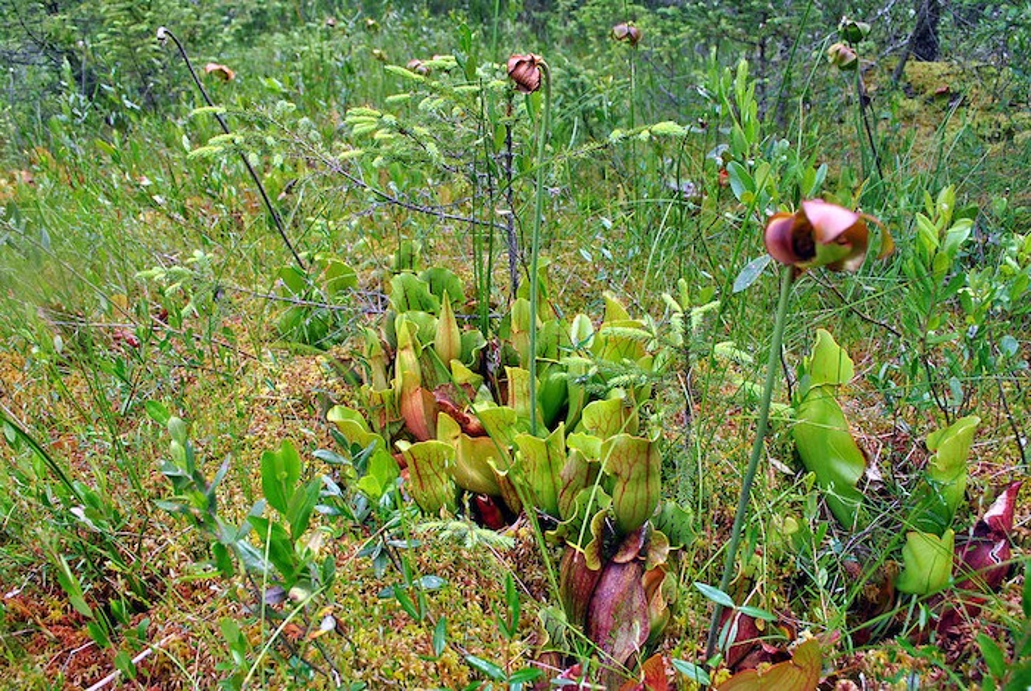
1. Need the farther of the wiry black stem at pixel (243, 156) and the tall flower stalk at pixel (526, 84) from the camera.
the wiry black stem
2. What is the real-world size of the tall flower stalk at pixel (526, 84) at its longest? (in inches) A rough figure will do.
15 in
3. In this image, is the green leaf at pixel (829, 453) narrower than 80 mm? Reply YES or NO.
YES
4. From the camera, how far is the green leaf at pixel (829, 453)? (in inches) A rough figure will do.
29 in
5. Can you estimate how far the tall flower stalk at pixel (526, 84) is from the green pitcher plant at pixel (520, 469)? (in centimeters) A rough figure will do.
30 cm
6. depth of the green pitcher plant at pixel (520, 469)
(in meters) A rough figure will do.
0.75 m
